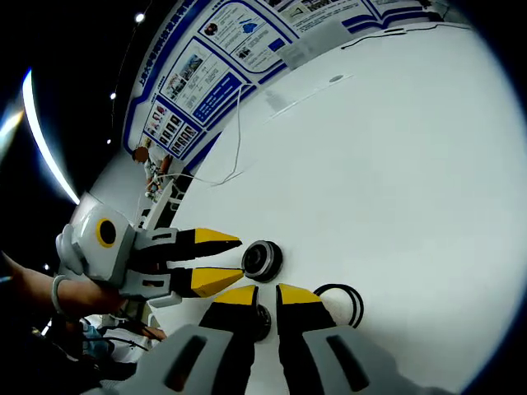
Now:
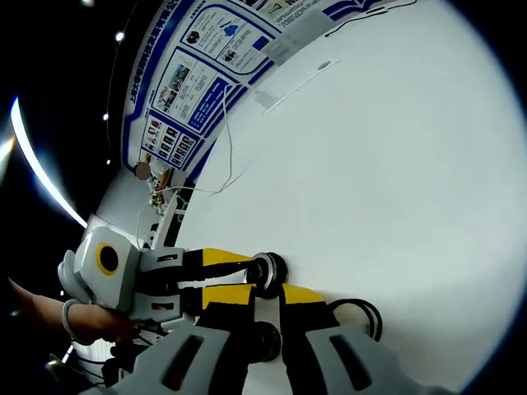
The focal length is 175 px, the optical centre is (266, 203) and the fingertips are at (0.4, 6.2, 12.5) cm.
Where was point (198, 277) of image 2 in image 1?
[189, 257]
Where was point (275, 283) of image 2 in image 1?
[271, 268]
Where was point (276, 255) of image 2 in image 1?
[273, 244]
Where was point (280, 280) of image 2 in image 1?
[275, 266]
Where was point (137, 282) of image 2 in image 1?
[130, 260]
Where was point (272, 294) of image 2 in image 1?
[266, 277]
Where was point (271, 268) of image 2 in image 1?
[269, 254]
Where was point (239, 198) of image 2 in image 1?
[241, 191]
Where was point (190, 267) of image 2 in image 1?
[183, 246]
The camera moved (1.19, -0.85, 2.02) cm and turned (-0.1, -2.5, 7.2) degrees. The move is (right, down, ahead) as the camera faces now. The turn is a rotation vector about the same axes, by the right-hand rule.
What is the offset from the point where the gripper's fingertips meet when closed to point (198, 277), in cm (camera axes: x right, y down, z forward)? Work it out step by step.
Same point in image 1: (189, 257)
Lens distortion: too large to triangulate
Depth ≈ 15.1 cm
Right of the camera ≈ -6.7 cm
Down from the camera ≈ 7.3 cm
From the fingertips = (right, down, depth) - fingertips = (-6.7, 7.3, 15.1) - (0.4, 6.2, 12.5) = (-7.1, 1.1, 2.6) cm
Between the fingers? no
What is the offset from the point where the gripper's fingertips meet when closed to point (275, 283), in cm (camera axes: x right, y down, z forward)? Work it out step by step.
Same point in image 1: (271, 268)
Lens distortion: too large to triangulate
Depth ≈ 13.3 cm
Right of the camera ≈ 0.7 cm
Down from the camera ≈ 6.6 cm
From the fingertips = (right, down, depth) - fingertips = (0.7, 6.6, 13.3) - (0.4, 6.2, 12.5) = (0.3, 0.4, 0.8) cm
Between the fingers? maybe
